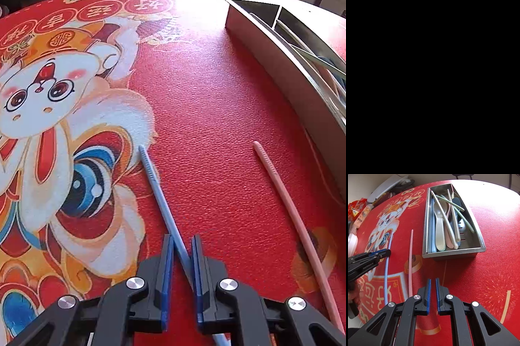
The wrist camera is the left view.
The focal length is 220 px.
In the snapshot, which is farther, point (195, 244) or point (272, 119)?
point (272, 119)

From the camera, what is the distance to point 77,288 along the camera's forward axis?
4.55 inches

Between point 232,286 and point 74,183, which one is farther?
point 74,183

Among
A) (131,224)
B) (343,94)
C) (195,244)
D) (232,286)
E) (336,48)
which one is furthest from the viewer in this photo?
(336,48)

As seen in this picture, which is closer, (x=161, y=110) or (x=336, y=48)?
(x=161, y=110)

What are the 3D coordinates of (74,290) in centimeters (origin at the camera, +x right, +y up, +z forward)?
(-6.1, -7.2, 11.5)

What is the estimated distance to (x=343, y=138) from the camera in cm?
12.8

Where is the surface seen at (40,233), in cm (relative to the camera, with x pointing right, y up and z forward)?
(-9.0, -3.9, 12.9)

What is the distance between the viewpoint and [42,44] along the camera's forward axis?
0.221 meters

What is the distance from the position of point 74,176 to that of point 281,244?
148mm

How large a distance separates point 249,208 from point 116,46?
208 mm

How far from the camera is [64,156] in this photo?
153mm

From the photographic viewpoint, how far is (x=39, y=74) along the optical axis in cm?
19.4

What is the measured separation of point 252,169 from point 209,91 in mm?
79

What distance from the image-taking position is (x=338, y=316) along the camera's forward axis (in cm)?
10.2

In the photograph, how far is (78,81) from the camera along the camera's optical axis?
0.187 m

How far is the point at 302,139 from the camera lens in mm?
167

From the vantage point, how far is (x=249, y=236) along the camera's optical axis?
133mm

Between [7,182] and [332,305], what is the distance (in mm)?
259

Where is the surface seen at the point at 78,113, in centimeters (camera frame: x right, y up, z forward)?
(-7.8, 4.9, 16.9)

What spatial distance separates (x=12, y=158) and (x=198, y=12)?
289 mm

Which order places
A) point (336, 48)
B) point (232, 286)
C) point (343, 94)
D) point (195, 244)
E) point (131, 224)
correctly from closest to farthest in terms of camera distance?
point (232, 286) → point (195, 244) → point (131, 224) → point (343, 94) → point (336, 48)

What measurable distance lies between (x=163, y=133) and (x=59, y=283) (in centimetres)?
12.7
